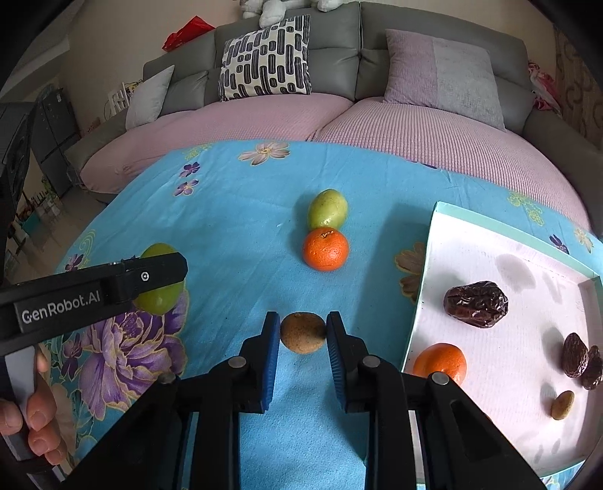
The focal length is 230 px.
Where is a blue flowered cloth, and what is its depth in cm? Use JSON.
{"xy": [229, 203], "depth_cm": 27.1}
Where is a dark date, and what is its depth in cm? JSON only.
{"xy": [480, 303], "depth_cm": 12.6}
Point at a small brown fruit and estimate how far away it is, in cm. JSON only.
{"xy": [302, 330], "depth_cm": 11.8}
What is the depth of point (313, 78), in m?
0.69
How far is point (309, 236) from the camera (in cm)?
19.1
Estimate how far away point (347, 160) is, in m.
0.30
